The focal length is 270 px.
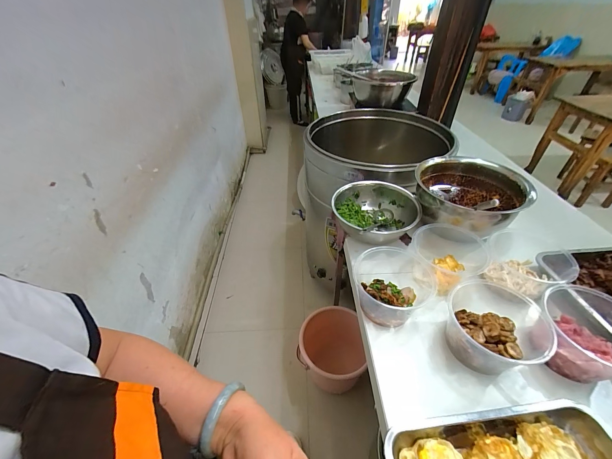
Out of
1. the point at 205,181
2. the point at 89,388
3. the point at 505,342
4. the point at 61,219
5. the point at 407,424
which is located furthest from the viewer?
the point at 205,181

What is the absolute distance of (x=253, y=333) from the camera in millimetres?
1438

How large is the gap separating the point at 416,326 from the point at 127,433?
0.554 metres

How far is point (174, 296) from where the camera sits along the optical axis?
118.2 centimetres

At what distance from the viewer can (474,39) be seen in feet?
4.200

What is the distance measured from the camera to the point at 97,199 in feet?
2.510

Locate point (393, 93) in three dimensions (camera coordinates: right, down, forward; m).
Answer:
(0.499, -0.775, 1.525)

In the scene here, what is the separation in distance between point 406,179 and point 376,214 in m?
0.199

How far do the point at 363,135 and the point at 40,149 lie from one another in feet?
4.474

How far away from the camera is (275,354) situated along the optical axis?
1.343 metres

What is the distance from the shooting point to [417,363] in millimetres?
533

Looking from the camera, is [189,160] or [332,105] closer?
[189,160]

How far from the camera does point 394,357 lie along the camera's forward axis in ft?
1.793

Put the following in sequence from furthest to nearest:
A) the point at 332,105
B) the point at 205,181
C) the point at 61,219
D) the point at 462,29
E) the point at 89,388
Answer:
1. the point at 332,105
2. the point at 205,181
3. the point at 462,29
4. the point at 61,219
5. the point at 89,388

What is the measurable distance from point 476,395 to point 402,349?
0.140m

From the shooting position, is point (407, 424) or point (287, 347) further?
point (287, 347)

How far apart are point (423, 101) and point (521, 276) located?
1241mm

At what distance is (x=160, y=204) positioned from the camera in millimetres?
1118

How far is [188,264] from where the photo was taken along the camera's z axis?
137.0cm

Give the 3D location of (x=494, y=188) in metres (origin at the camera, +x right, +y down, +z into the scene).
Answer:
(0.597, -0.130, 0.845)

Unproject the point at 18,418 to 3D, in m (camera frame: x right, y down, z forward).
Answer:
(-0.166, 0.109, 0.155)

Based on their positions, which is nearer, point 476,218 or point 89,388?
point 89,388

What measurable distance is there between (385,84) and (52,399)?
166.1cm
